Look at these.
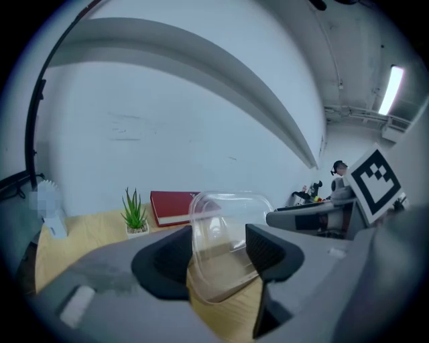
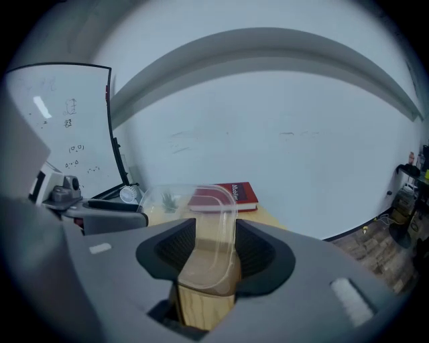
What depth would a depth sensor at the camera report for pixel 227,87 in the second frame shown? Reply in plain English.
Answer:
That's 434 mm.
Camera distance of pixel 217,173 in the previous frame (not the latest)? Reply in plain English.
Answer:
Around 635 mm.
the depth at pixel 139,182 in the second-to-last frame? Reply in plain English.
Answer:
Estimated at 416 mm.
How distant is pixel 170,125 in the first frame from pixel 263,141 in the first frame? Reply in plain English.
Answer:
approx 708 mm
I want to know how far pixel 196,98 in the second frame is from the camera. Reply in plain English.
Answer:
It's roughly 487 mm from the lens.
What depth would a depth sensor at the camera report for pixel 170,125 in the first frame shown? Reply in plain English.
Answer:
About 433 mm.
